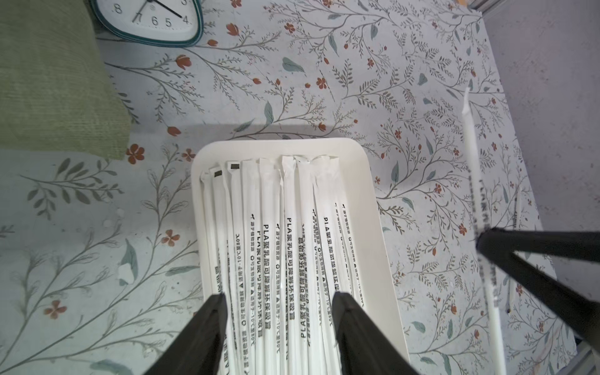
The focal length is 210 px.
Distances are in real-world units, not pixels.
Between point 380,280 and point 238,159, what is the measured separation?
198 millimetres

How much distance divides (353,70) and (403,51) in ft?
0.447

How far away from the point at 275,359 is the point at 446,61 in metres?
0.552

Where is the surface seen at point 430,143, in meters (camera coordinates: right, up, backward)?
(0.243, 0.066, -0.351)

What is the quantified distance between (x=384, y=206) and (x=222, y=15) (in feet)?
0.992

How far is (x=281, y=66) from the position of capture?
0.266 meters

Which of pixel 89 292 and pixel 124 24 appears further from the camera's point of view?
pixel 124 24

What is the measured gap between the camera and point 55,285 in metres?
0.154

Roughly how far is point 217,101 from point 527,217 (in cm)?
61.6

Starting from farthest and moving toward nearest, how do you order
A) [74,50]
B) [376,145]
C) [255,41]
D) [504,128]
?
[504,128]
[376,145]
[255,41]
[74,50]

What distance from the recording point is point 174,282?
183mm

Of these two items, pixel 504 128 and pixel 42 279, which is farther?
pixel 504 128

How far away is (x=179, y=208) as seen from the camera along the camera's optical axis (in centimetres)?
19.6

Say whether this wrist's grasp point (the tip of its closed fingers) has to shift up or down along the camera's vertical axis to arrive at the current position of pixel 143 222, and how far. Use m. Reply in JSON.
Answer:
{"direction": "up", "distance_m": 0.021}

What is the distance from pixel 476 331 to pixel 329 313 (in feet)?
0.880

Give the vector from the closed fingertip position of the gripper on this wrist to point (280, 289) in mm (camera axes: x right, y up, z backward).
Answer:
(-6, -44, -108)

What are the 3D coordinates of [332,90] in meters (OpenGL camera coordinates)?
(0.065, 0.123, -0.291)

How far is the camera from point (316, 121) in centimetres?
27.1

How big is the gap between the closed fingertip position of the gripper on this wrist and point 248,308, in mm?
111

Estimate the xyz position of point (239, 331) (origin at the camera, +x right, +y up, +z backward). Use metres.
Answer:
(-0.039, -0.118, -0.181)

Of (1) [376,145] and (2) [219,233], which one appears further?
(1) [376,145]

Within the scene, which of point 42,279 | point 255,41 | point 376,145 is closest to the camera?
point 42,279

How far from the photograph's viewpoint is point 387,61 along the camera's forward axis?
34.7 centimetres

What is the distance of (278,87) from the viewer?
259 millimetres

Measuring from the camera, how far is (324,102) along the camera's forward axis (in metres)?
0.282

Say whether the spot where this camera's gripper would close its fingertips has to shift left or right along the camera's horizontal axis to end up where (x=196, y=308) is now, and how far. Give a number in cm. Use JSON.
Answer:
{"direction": "left", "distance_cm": 7.9}

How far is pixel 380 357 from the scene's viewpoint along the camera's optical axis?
0.058m
